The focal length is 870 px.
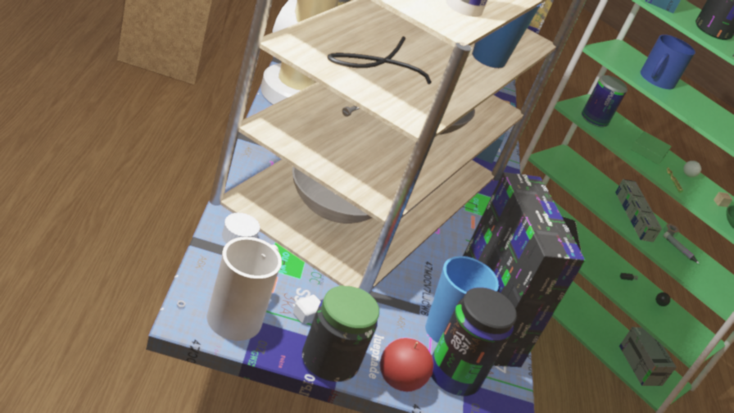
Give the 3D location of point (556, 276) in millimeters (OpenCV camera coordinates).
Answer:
(240, 89, 1104)

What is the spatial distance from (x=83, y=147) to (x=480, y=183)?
1239 mm

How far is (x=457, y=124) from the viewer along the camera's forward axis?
51.49 inches

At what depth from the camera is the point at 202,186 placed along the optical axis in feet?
7.691

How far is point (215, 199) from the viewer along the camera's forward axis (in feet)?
4.219

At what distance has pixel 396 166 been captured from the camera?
4.115 ft

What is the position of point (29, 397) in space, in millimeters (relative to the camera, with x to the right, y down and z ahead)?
(-653, 370, 1687)

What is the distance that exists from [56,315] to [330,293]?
1.016 metres

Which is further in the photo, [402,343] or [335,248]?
[335,248]

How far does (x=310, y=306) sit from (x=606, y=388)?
128.2 centimetres

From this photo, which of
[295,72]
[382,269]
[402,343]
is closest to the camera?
[402,343]

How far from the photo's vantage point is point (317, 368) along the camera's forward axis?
1.079 meters

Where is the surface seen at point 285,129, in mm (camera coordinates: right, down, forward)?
(-116, -110, 1246)

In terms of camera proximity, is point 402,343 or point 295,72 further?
point 295,72

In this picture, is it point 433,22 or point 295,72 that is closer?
point 433,22

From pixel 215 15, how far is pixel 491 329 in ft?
6.259

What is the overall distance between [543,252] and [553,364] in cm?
120.2

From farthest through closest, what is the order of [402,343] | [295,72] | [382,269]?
1. [295,72]
2. [382,269]
3. [402,343]

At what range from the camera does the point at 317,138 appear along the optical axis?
1.252 meters

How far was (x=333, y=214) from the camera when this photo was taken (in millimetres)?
1279

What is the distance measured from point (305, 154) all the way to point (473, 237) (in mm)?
272

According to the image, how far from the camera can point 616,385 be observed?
221.2 cm

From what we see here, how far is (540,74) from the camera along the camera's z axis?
1.452 meters
